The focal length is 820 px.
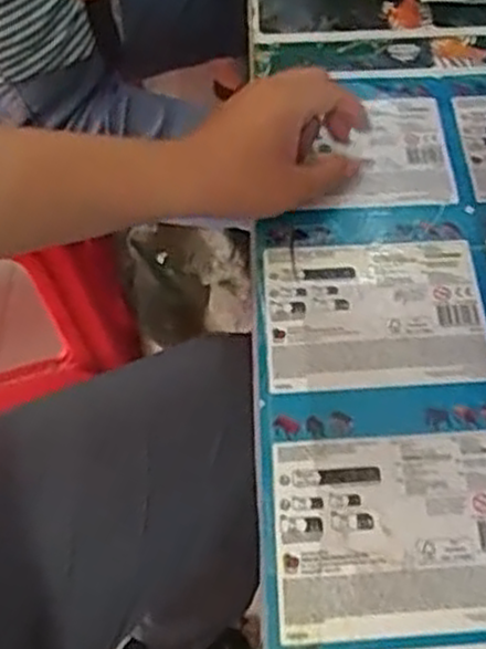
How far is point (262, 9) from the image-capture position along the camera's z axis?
0.662 metres

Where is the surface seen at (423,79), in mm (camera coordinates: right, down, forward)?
(137, -185, 617)

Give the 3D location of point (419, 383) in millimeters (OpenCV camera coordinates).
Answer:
(104, 34, 472)

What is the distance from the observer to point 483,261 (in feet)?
1.702

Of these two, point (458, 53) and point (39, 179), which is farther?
point (458, 53)

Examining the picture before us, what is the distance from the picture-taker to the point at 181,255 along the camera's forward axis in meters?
1.214

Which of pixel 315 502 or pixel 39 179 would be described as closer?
pixel 315 502

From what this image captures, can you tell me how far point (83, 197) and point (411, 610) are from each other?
30.1 cm

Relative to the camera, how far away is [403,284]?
20.04 inches

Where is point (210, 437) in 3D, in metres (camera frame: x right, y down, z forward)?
(-0.024, 0.086, 0.630)

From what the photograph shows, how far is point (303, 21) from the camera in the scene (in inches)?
25.78

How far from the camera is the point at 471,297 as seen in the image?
0.501 metres

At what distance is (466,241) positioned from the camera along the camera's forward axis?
1.713ft

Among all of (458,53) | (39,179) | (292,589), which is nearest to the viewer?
(292,589)

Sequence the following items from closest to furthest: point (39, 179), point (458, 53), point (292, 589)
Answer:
point (292, 589)
point (39, 179)
point (458, 53)

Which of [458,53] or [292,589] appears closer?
[292,589]

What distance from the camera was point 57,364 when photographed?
1.159 m

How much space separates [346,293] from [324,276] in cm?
1.9

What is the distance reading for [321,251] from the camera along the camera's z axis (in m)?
0.533

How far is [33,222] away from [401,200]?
0.768ft

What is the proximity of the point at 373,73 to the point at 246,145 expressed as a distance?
17.8cm

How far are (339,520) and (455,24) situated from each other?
0.426 m

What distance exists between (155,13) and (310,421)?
80.6 centimetres
